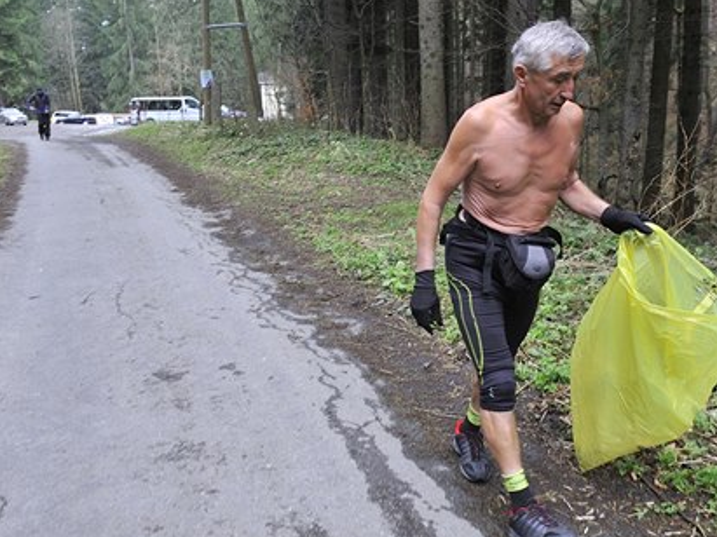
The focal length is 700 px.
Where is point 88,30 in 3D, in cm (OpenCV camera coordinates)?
(-2487, -2193, 6554)

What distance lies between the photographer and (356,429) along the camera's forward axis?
12.3 ft

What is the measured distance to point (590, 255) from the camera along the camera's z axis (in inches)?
254

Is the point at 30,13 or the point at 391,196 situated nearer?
the point at 391,196

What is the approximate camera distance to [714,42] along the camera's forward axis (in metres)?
20.1

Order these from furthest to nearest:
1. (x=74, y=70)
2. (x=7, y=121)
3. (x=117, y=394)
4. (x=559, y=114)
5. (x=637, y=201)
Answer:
(x=74, y=70) > (x=7, y=121) > (x=637, y=201) > (x=117, y=394) > (x=559, y=114)

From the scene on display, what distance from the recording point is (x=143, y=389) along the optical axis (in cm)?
430

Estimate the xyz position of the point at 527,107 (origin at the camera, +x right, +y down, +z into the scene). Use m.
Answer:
(0.66, -0.63, 2.72)

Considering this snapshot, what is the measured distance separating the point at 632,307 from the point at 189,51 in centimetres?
5870

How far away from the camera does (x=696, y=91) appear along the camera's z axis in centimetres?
1073

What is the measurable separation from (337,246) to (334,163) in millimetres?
5482

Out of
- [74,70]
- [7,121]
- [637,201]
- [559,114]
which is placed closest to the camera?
[559,114]

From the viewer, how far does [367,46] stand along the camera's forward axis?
19.3 meters

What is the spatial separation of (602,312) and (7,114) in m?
46.9

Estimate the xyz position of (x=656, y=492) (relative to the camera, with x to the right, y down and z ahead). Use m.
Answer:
(1.31, 0.98, 3.01)

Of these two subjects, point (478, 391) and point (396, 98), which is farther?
point (396, 98)

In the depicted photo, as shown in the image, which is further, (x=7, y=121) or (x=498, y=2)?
(x=7, y=121)

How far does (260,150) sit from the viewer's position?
1519cm

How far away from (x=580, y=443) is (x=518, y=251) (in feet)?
3.31

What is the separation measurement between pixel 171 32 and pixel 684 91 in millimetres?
58317

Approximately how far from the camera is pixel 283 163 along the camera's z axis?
13.6m

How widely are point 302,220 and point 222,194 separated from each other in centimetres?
290

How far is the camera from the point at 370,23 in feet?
61.8
